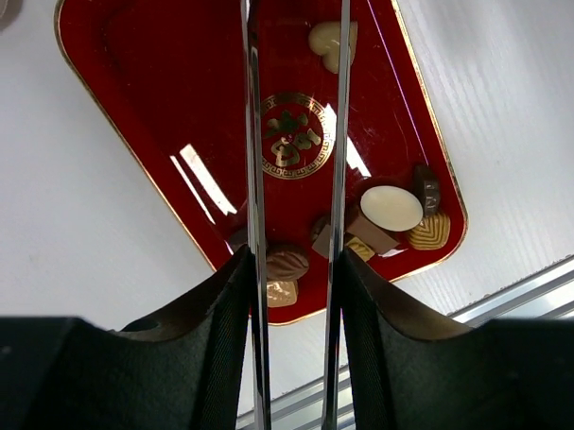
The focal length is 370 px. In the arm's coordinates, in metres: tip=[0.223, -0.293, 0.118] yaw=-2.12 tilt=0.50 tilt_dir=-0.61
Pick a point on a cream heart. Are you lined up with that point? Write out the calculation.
Cream heart: pixel (324, 35)
Spot straight below the gripper: (291, 181)
Error right in the image: about 0.019 m
Error up in the image: about 0.087 m
Image right, in the arm's axes = (cos(yaw), sin(yaw)) = (cos(-2.12), sin(-2.12)) = (-0.522, -0.853)
Image up, in the arm's axes = (-sin(yaw), cos(yaw)) = (0.853, -0.522)
Move = error right * image right + error up * image up = 0.019 * (-0.522, -0.853) + 0.087 * (0.853, -0.522) = (0.064, -0.062) m
Target = tip + move = (0.223, -0.293) + (0.064, -0.062) = (0.287, -0.355) m
Distance to move = sqrt(0.064^2 + (-0.062)^2) = 0.089 m
Lined up (within 0.02 m)? 0.089 >= 0.02, so no
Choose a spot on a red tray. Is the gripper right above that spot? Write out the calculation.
Red tray: pixel (154, 48)
Spot straight below the gripper: (291, 181)
Error right in the image: about -0.077 m
Error up in the image: about 0.081 m
Image right, in the arm's axes = (cos(yaw), sin(yaw)) = (cos(-2.12), sin(-2.12)) = (-0.522, -0.853)
Image up, in the arm's axes = (-sin(yaw), cos(yaw)) = (0.853, -0.522)
Move = error right * image right + error up * image up = -0.077 * (-0.522, -0.853) + 0.081 * (0.853, -0.522) = (0.109, 0.023) m
Target = tip + move = (0.223, -0.293) + (0.109, 0.023) = (0.332, -0.270) m
Distance to move = sqrt(0.109^2 + 0.023^2) = 0.111 m
Lined up (within 0.02 m)? 0.111 >= 0.02, so no
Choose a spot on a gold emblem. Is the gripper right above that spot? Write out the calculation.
Gold emblem: pixel (297, 124)
Spot straight below the gripper: (291, 181)
Error right in the image: about 0.004 m
Error up in the image: about 0.038 m
Image right, in the arm's axes = (cos(yaw), sin(yaw)) = (cos(-2.12), sin(-2.12)) = (-0.522, -0.853)
Image up, in the arm's axes = (-sin(yaw), cos(yaw)) = (0.853, -0.522)
Move = error right * image right + error up * image up = 0.004 * (-0.522, -0.853) + 0.038 * (0.853, -0.522) = (0.030, -0.023) m
Target = tip + move = (0.223, -0.293) + (0.030, -0.023) = (0.253, -0.316) m
Distance to move = sqrt(0.030^2 + (-0.023)^2) = 0.038 m
Lined up (within 0.02 m)? 0.038 >= 0.02, so no
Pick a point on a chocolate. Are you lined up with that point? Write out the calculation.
Chocolate: pixel (427, 191)
Spot straight below the gripper: (291, 181)
Error right in the image: about 0.085 m
Error up in the image: about -0.001 m
Image right, in the arm's axes = (cos(yaw), sin(yaw)) = (cos(-2.12), sin(-2.12)) = (-0.522, -0.853)
Image up, in the arm's axes = (-sin(yaw), cos(yaw)) = (0.853, -0.522)
Move = error right * image right + error up * image up = 0.085 * (-0.522, -0.853) + (-0.001) * (0.853, -0.522) = (-0.045, -0.072) m
Target = tip + move = (0.223, -0.293) + (-0.045, -0.072) = (0.178, -0.365) m
Distance to move = sqrt((-0.045)^2 + (-0.072)^2) = 0.085 m
Lined up (within 0.02 m)? 0.085 >= 0.02, so no
